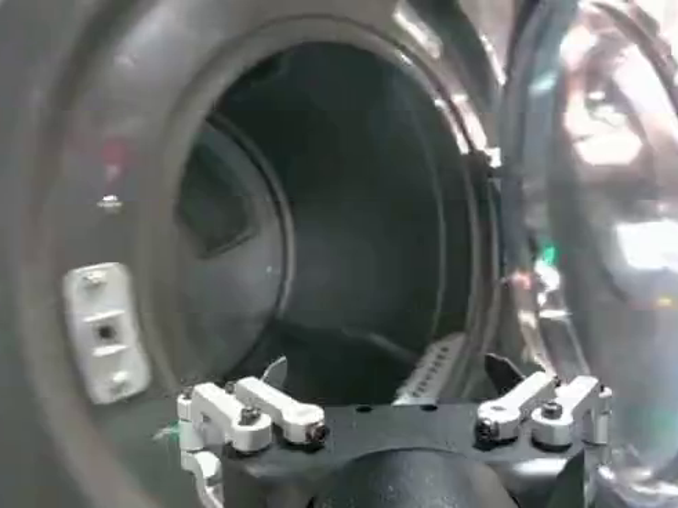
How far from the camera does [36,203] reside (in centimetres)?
26.1

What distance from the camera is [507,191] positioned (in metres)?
0.574

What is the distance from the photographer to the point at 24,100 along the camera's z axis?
9.80 inches

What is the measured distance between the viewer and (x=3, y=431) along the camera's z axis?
0.844ft

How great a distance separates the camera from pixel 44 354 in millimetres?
267

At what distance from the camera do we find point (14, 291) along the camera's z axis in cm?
25.8

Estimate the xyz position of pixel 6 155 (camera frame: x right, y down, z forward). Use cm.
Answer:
(-17.3, -5.1, 24.8)

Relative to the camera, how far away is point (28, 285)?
0.857ft

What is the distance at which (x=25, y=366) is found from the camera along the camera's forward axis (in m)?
0.262

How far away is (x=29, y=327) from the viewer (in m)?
0.262
